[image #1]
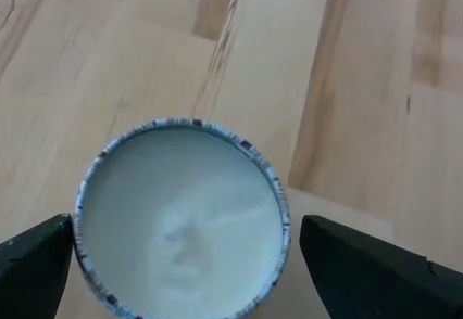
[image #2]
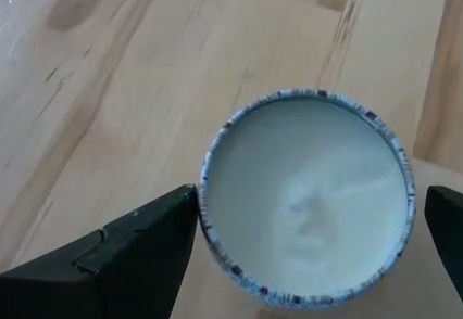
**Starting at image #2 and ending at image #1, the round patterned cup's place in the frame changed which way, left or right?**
left

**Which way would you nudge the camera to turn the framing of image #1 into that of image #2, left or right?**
left

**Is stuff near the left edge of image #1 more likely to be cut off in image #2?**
no

